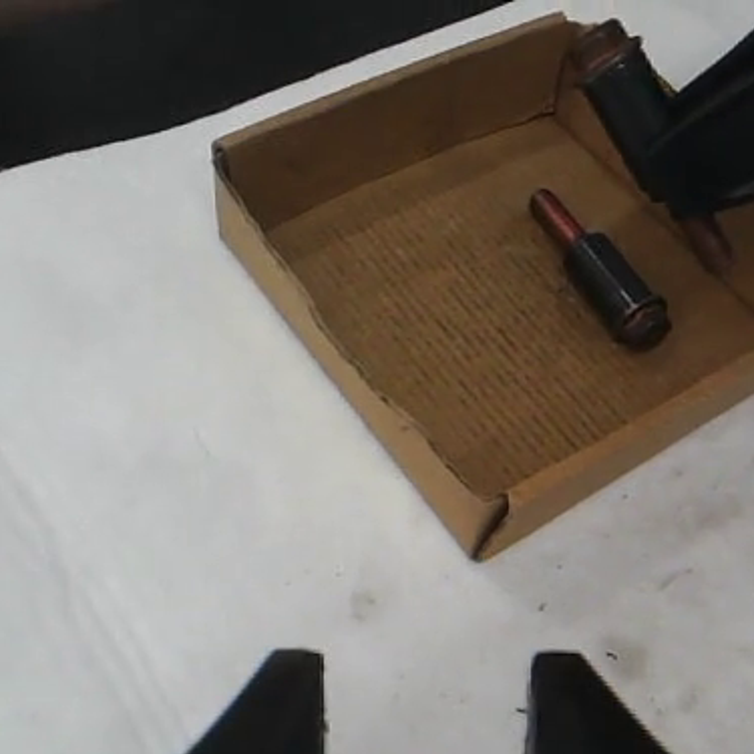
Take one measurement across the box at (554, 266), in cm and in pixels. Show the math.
Physical size ≈ 15.5 cm
Opposite edges: (402, 71), (685, 435)
Size in the image = √((685 − 402)² + (435 − 71)²) = 461 px
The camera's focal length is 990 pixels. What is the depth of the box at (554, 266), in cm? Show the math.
Distance from the camera = focal length × physical size ÷ size in the image = 990 × 15.5 ÷ 461 = 33.3 cm
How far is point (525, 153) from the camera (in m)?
0.39
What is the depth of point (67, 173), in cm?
34.8
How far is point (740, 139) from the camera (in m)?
0.25
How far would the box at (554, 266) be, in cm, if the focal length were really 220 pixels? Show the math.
Distance from the camera = focal length × physical size ÷ size in the image = 220 × 15.5 ÷ 461 = 7.4 cm
